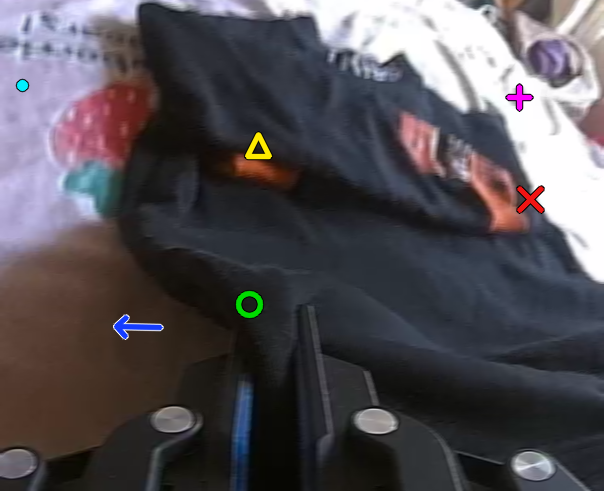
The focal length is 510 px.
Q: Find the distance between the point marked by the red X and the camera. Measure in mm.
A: 446 millimetres
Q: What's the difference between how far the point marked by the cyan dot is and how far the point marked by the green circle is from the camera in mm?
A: 145 millimetres
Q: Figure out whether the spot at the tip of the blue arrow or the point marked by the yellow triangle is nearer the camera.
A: The spot at the tip of the blue arrow
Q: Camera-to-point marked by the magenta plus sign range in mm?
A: 701 millimetres
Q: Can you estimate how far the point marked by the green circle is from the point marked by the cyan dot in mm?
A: 240 millimetres
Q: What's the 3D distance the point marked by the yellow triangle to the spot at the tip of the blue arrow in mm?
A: 139 millimetres
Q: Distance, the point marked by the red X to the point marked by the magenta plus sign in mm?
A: 334 millimetres
